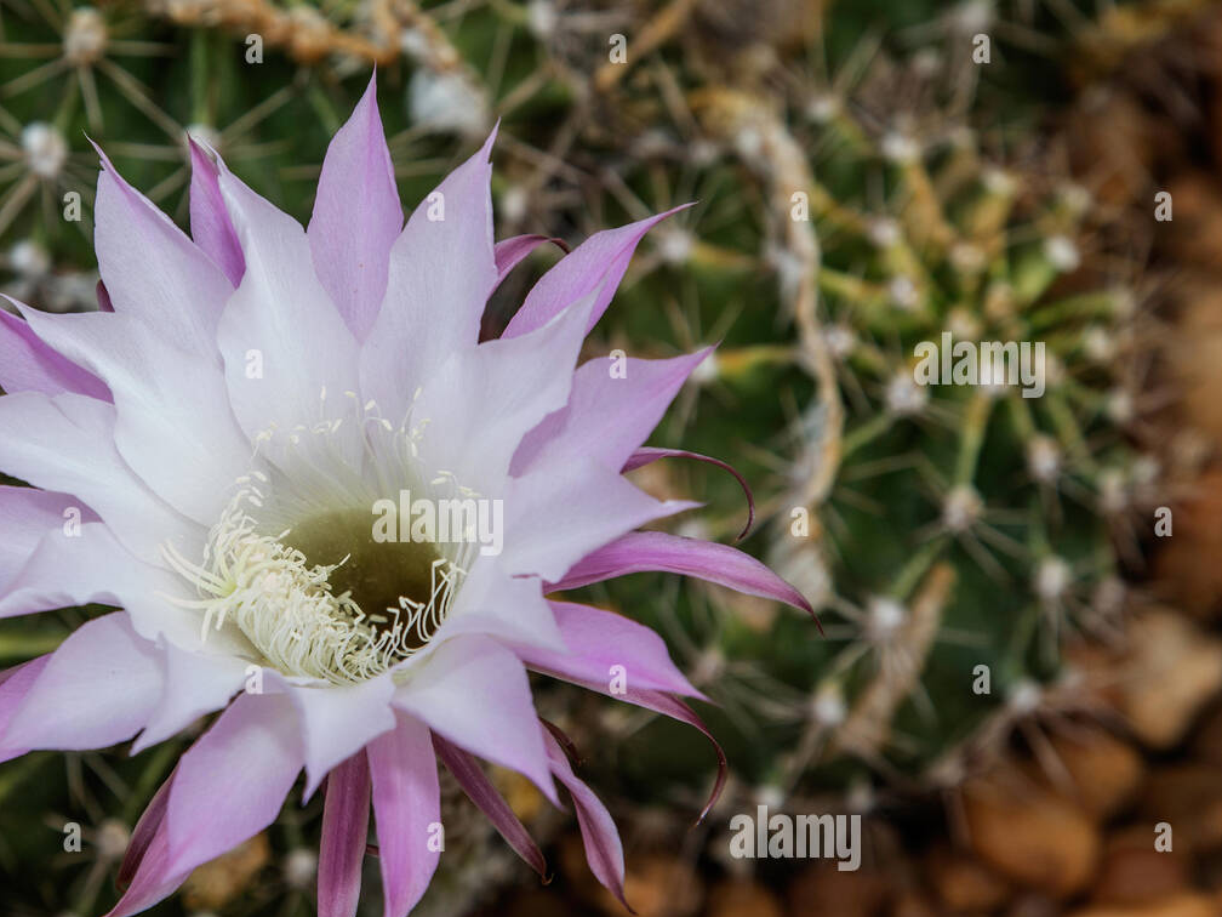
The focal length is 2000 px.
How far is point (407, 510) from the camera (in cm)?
22.3
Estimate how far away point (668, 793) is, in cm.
31.9
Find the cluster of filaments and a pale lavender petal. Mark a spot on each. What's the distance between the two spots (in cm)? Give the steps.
Cluster of filaments: pixel (302, 602), depth ~ 21.6 cm
Pale lavender petal: pixel (63, 460), depth ~ 20.8 cm
Offset in the image plane ~ 2.9 cm
Depth offset = 21.6 - 20.8 = 0.8 cm
Straight-line distance = sqrt(offset in the image plane**2 + depth offset**2) = sqrt(2.9**2 + 0.8**2) = 3.0 cm
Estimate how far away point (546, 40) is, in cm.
28.8
